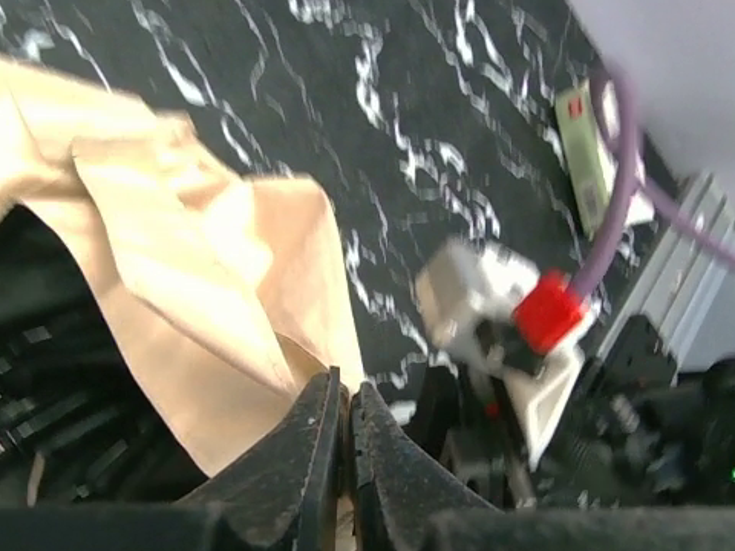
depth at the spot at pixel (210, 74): 38.3 cm
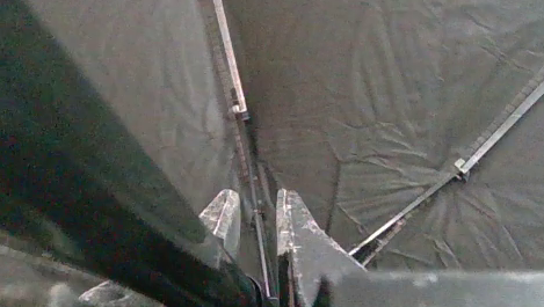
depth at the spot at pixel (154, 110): 27.4 cm
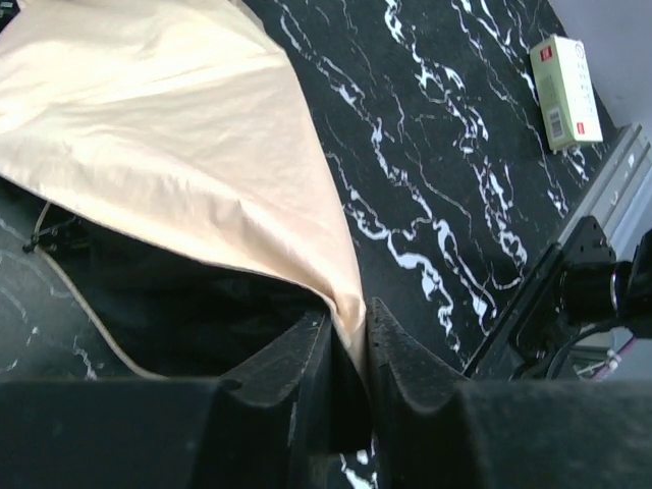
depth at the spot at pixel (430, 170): 37.7 cm
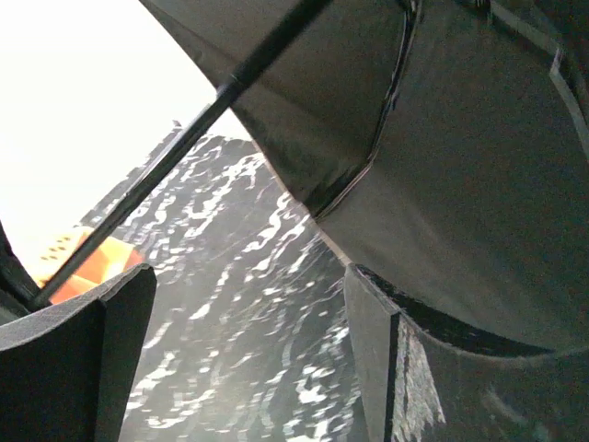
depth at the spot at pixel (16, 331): 8.0 cm
